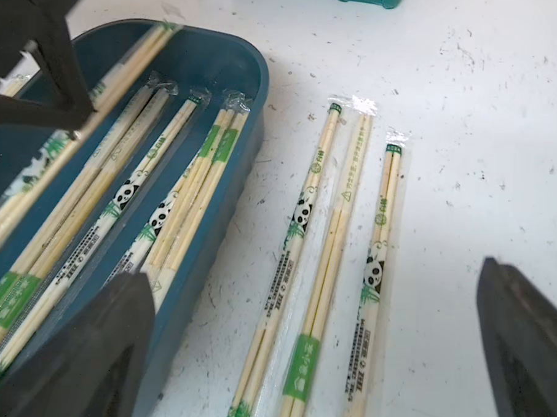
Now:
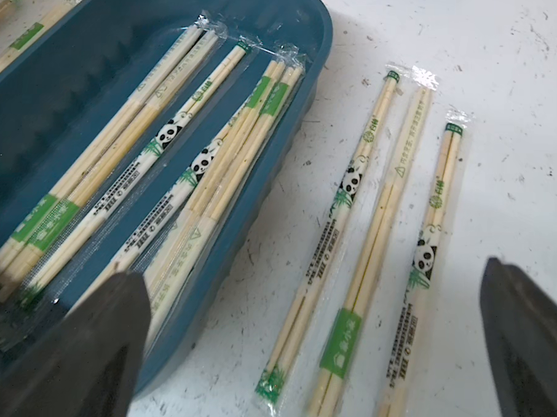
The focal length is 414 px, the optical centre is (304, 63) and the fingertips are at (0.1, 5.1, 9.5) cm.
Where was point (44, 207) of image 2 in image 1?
[5, 285]
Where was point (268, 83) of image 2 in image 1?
[219, 131]
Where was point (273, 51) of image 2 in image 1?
[221, 101]
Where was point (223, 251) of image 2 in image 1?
[185, 299]
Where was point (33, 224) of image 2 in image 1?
out of view
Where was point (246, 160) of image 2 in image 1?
[202, 208]
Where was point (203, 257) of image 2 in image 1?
[166, 308]
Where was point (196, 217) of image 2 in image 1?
[156, 270]
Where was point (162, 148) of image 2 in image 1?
[120, 209]
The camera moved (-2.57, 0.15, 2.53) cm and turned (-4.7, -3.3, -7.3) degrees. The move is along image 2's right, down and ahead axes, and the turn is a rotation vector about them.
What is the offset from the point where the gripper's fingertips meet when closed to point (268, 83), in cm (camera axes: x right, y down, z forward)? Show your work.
Match in image 1: (219, 131)
Lens distortion: small
Without the rotation = (219, 131) rotated by (4.7, 3.3, 7.3) degrees = (239, 86)
Disparity in x = 239 - 268 = -29 px
Pixels from centre = 239 - 304 = -65 px
Depth = (focal length * move right - pixels from centre * move ahead) / disparity = (414 * (-2.57) - (-65) * 2.53) / (-29) = (-1063.98 - (-164.45)) / (-29) = -899.53 / (-29) = 31.0 cm
Right of the camera = (x - centre x) * depth / focal length = (268 - 304) * 31.0 / 414 = -2.7 cm
Down from the camera = (y - centre y) * depth / focal length = (83 - 63) * 31.0 / 414 = 1.5 cm
Offset = (right, down, depth) - fingertips = (-2.7, 1.5, 31.0) - (0.1, 5.1, 9.5) = (-2.8, -3.6, 21.5) cm
If I closed now, would that point be between the fingertips? no
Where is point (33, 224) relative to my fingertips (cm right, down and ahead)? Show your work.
Match in image 1: out of view, so can't triangulate
Depth ~ 24.4 cm
Right of the camera ~ -16.1 cm
Down from the camera ~ 8.9 cm
Offset = (right, down, depth) - fingertips = (-16.1, 8.9, 24.4) - (0.1, 5.1, 9.5) = (-16.2, 3.8, 14.9) cm
If I closed now, would that point be between the fingertips? no
